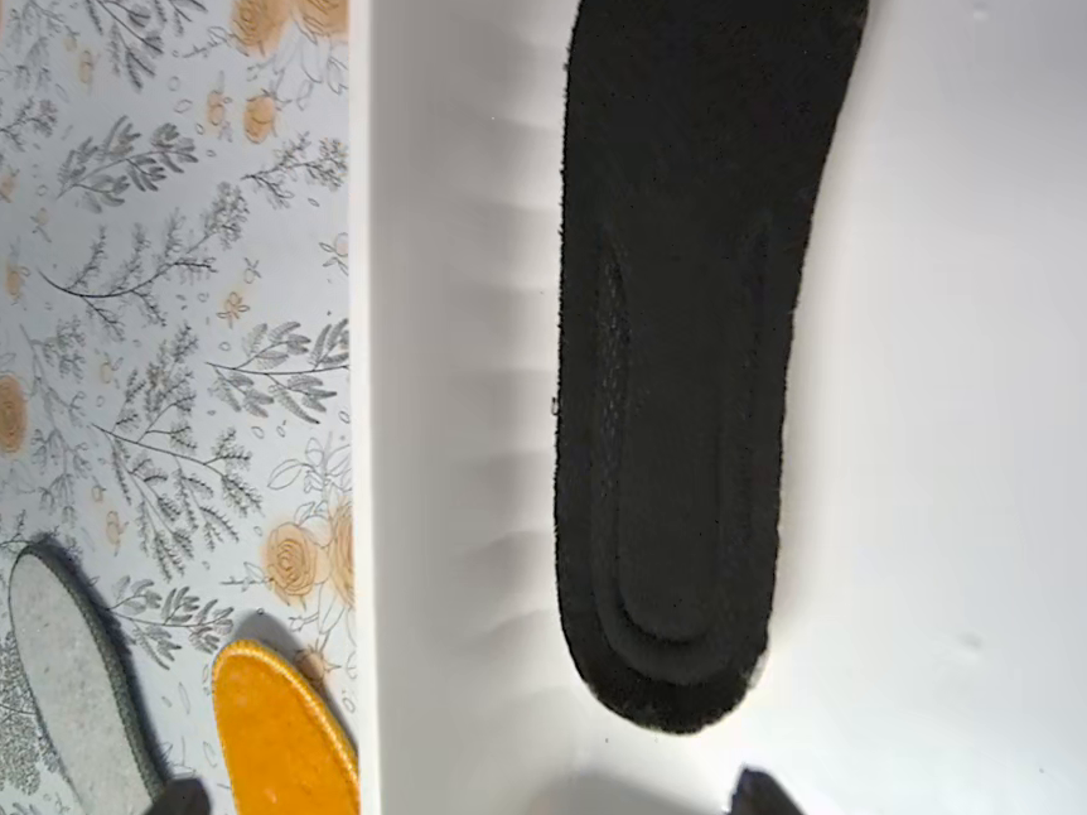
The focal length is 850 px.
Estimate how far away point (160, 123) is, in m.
0.369
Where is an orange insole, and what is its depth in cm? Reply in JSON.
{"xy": [285, 747], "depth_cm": 32.0}
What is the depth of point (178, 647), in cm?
37.2
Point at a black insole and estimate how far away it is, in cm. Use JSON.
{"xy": [721, 10], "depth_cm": 21.2}
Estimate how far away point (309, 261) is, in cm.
31.8
